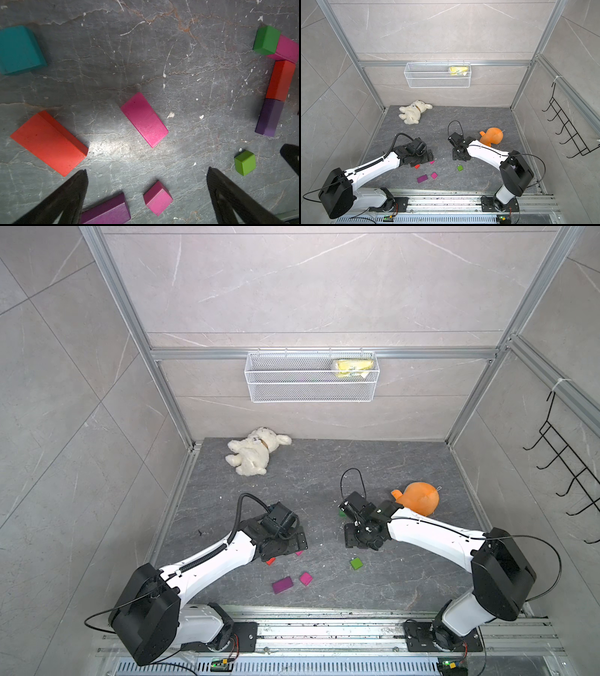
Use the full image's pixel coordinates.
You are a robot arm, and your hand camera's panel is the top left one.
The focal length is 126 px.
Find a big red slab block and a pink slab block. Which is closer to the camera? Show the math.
Big red slab block: at (48, 142), depth: about 12.0 cm
Pink slab block: at (144, 119), depth: about 14.5 cm
Depths: 12.0 < 14.5
Closer to the camera: big red slab block
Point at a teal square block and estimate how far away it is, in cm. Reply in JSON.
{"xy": [14, 49], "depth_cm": 10.2}
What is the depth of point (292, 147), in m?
0.146
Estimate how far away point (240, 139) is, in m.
0.220
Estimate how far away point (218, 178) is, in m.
0.082
